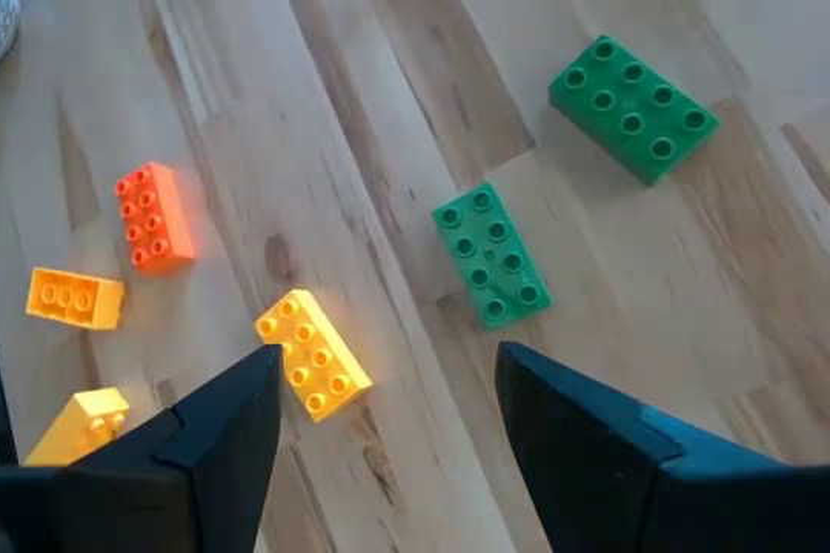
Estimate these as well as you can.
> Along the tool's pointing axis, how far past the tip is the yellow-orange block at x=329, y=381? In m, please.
0.123 metres
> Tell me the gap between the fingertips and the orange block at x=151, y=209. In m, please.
0.249 metres
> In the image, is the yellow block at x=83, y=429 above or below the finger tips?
Below
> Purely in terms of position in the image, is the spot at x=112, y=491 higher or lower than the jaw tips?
Lower
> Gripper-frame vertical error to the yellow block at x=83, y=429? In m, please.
0.137 metres down
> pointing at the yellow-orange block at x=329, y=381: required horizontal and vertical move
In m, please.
0.020 metres left / 0.083 metres down
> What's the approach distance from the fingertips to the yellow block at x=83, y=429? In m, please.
0.154 metres
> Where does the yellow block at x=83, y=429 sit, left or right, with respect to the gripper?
Left
